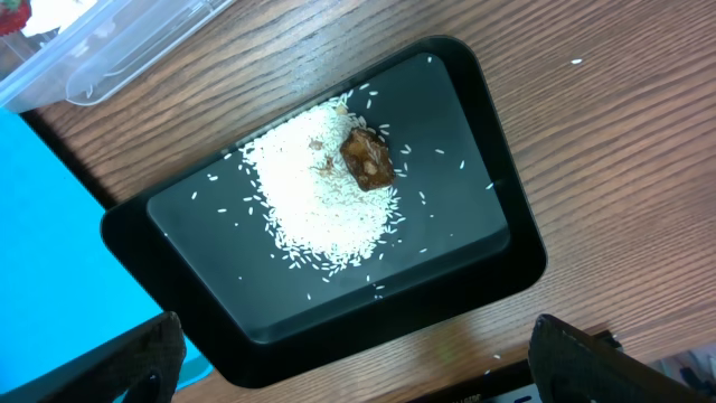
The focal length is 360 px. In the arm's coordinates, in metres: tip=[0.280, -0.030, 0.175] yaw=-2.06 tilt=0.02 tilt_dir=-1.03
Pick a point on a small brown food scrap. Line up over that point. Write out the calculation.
Small brown food scrap: pixel (364, 150)
Where the gripper would land: (354, 156)
Gap right in the picture ≈ 0.007 m
Gap up in the picture ≈ 0.004 m
Picture right, in the arm's axes = (cos(yaw), sin(yaw)) = (cos(-2.06), sin(-2.06)) = (-0.470, -0.883)
Picture up, in the arm's axes = (-sin(yaw), cos(yaw)) = (0.883, -0.470)
Move = gap right × picture right + gap up × picture up = 0.007 × (-0.470, -0.883) + 0.004 × (0.883, -0.470) = (0.000, -0.008) m
New position = tip + move = (0.280, -0.030) + (0.000, -0.008) = (0.280, -0.038) m
Distance to move = √(0.000² + (-0.008)²) = 0.008 m
Lined up already (within 0.02 m)? 0.008 < 0.02, so yes
